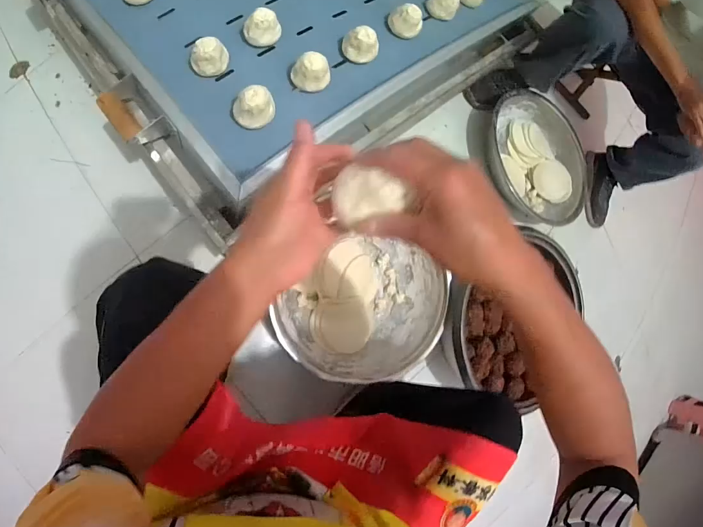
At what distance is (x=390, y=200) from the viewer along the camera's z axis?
286 mm

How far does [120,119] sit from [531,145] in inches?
41.03

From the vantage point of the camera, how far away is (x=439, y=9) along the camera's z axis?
711 millimetres

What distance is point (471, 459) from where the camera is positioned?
472mm

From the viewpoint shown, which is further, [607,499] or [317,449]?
[317,449]

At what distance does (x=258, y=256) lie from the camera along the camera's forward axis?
28.0cm

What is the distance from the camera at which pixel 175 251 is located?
0.810 metres

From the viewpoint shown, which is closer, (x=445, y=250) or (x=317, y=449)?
(x=445, y=250)

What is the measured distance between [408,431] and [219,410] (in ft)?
0.829

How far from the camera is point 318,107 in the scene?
631 mm

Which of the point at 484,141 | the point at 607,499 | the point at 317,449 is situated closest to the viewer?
the point at 607,499

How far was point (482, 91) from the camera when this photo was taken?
100.0 cm

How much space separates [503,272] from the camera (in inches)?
9.88

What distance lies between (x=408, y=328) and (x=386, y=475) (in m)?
0.406

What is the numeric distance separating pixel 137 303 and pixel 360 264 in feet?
1.486

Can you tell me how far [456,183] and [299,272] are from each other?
0.465 ft

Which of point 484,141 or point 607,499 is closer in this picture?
point 607,499

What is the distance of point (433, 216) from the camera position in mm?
260

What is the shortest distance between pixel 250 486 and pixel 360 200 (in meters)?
0.358

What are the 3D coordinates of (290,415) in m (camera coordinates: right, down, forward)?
(-0.124, 0.329, 0.805)

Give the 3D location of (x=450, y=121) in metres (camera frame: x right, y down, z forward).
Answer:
(0.281, -0.378, 1.002)

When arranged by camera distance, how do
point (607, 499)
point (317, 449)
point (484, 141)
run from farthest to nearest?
point (484, 141)
point (317, 449)
point (607, 499)

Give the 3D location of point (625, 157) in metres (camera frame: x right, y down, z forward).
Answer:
(0.918, -0.336, 1.029)
